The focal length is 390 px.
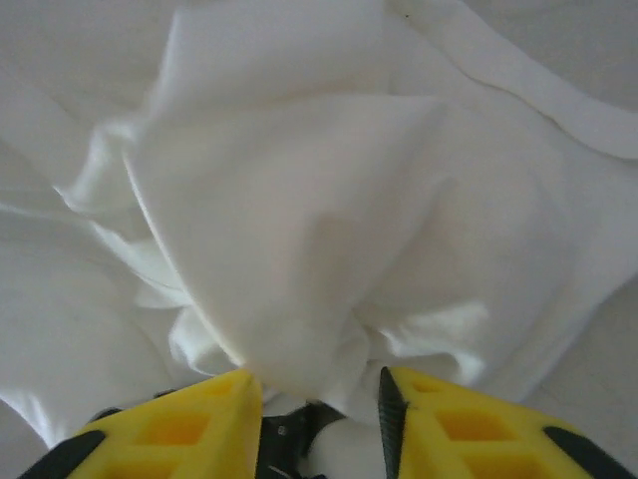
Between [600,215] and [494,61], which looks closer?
[600,215]

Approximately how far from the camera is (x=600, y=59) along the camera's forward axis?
19.4 centimetres

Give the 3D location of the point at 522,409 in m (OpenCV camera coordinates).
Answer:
(0.038, 0.030, 0.070)

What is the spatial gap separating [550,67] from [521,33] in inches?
1.05

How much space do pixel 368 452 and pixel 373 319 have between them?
0.063 metres

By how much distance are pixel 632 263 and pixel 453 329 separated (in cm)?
8.9

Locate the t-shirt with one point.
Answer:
(300, 219)

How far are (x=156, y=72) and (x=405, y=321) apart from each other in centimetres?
26.2

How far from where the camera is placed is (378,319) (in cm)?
15.5

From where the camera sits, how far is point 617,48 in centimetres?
19.3

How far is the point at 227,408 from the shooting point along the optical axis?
0.072m

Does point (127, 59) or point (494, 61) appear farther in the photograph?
point (127, 59)

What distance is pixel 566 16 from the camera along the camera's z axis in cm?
20.5

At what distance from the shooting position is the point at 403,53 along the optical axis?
0.230 m

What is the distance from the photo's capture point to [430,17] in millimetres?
231

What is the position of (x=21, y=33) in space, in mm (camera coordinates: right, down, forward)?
(-278, -196, 368)

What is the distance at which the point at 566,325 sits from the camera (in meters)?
0.167

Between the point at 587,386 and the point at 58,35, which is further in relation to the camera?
the point at 58,35
